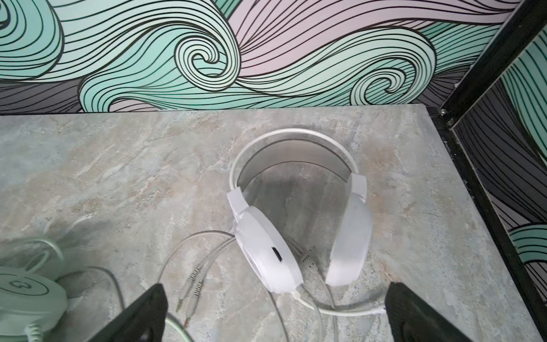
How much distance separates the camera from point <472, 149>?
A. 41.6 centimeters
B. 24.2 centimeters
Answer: A
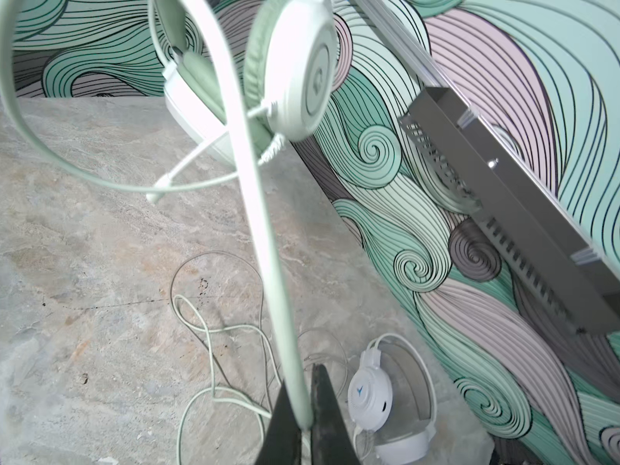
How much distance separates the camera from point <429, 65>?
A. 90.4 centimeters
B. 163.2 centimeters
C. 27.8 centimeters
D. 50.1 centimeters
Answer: D
